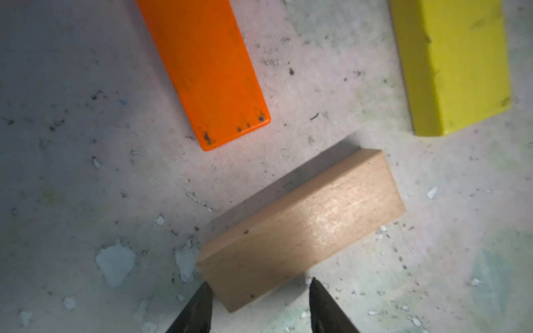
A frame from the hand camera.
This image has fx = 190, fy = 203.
**Question:** How big is the gap between the gripper tips and the yellow block at (450, 33)? Answer in a sentence.
**Answer:** Distance from the claw tips to the yellow block at (450, 33) is estimated at 12.5 cm.

**Question:** What left-right and up-down translation of the end effector aligns it with the long orange block at (193, 29), leaving depth alone? Answer in a sentence.
**Answer:** Relative to where the gripper currently aims, the long orange block at (193, 29) lies 2.2 cm to the left and 10.1 cm up.

**Question:** Left of the end effector or right of it, where's the plain tan block at (348, 200)? Answer in a sentence.
**Answer:** From the hand's current position, the plain tan block at (348, 200) is to the right.

**Question:** gripper pushed 3 cm where it points... still short of the long orange block at (193, 29)? True or false?
**Answer:** false

**Question:** wrist view, how much up or down to line the jaws with the plain tan block at (348, 200)? Answer in a sentence.
**Answer:** Looking through the wrist camera, the vertical separation between the gripper's forward line and the plain tan block at (348, 200) is 4.0 cm up.

**Question:** How far ahead along the tool axis is the plain tan block at (348, 200) from the TCP? Answer in a sentence.
**Answer:** Measured along the approach axis, the fingertips are short of the plain tan block at (348, 200) by 1.1 cm.

